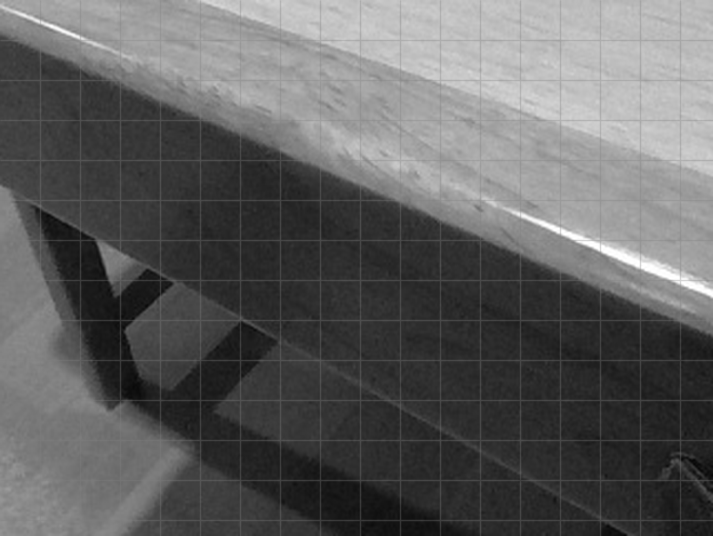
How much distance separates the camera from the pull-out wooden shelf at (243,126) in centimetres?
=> 11.2 centimetres
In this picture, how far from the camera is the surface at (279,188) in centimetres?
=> 11.5 centimetres
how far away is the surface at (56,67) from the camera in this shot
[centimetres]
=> 12.7 centimetres
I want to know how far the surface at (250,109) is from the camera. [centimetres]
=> 11.2 centimetres
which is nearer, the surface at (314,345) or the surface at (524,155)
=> The surface at (524,155)
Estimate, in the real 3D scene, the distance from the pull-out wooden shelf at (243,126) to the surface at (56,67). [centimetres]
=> 3.6 centimetres
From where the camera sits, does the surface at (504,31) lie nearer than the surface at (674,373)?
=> No
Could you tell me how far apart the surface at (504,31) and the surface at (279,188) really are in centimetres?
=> 7.5 centimetres
